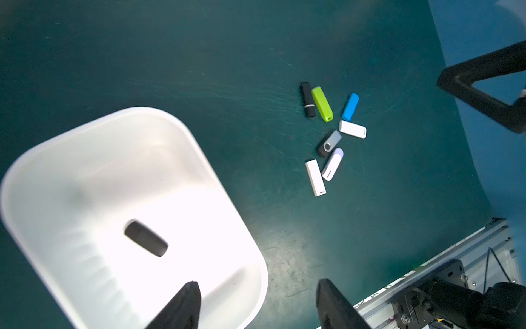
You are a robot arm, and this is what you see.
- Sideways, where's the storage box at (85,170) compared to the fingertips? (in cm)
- For the storage box at (85,170): 20.1 cm to the left.
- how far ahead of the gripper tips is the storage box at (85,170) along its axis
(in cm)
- 12.7 cm in the pointing direction.
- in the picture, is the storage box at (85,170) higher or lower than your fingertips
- In the picture, the storage box at (85,170) appears higher than the fingertips.
